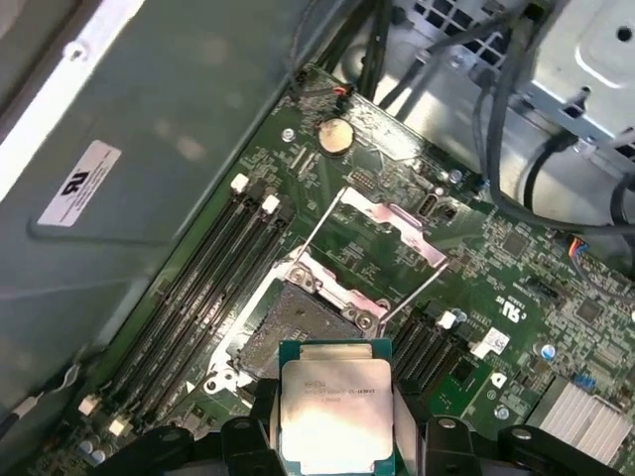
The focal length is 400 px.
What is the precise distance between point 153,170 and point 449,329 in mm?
171

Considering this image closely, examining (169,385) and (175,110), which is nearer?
(175,110)

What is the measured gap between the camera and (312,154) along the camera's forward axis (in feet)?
0.759

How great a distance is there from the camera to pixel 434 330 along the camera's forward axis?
0.721 feet

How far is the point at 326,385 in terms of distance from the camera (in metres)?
0.152

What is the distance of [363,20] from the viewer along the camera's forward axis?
0.811 feet

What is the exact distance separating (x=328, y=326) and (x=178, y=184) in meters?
0.112

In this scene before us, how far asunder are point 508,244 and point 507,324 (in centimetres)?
4.7

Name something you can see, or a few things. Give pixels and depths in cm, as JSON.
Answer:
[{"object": "flat silvery square cpu", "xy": [331, 411], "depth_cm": 15.0}]

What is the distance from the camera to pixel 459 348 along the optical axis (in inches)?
8.72

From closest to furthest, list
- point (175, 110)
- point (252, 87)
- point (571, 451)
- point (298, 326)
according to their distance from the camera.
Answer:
1. point (571, 451)
2. point (175, 110)
3. point (252, 87)
4. point (298, 326)

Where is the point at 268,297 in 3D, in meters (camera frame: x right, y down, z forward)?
(-0.027, 0.032, 0.228)

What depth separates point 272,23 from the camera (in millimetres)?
168

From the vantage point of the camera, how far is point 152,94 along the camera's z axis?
12.3 centimetres

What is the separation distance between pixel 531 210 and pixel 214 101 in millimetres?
188

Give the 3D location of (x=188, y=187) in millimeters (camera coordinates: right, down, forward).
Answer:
(-64, -28, 198)

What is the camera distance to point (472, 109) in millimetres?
246

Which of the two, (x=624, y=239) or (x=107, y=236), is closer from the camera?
(x=107, y=236)
